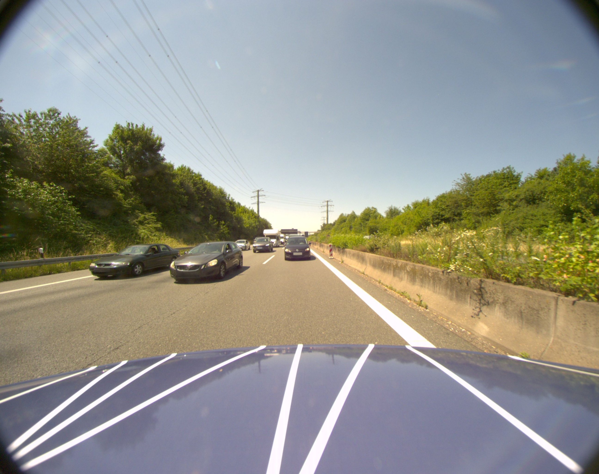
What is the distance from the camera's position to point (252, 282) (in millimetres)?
7865

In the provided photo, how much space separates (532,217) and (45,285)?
126ft

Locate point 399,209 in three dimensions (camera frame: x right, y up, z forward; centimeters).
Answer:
(3497, 1045, 7426)

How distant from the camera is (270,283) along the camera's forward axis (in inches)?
301

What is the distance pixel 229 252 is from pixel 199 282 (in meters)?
2.70

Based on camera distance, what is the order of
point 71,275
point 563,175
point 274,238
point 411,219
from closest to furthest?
point 71,275
point 563,175
point 274,238
point 411,219

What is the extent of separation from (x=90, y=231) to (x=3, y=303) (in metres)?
14.9

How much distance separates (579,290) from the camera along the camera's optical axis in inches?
99.9

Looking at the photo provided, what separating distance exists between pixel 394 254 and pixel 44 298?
35.7 feet

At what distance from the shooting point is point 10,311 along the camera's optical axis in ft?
17.5

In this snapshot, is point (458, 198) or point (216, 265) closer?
point (216, 265)

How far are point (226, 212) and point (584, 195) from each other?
5560cm

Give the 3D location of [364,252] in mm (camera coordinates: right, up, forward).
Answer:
(2860, -574, 9380)

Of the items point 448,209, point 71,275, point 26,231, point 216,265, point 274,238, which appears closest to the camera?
point 216,265

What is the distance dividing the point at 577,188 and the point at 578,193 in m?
0.67

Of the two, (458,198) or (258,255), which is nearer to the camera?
(258,255)

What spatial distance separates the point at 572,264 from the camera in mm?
2179

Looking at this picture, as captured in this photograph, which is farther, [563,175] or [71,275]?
[563,175]

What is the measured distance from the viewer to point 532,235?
22.1 m

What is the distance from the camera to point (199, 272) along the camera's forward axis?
728 cm

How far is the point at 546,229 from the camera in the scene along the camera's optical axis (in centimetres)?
2099

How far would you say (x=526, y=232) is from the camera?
74.8ft

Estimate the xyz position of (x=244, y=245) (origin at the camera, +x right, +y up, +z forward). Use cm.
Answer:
(-740, -80, 2765)
